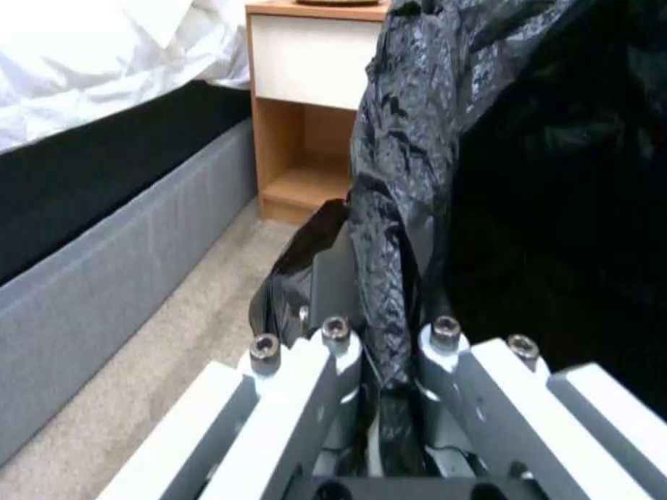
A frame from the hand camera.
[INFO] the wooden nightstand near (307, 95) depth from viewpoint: 86.6 cm
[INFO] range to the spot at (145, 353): 68.9 cm
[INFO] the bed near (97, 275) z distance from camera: 62.7 cm
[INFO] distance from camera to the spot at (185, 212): 82.7 cm
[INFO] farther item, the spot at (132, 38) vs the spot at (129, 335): the spot at (129, 335)
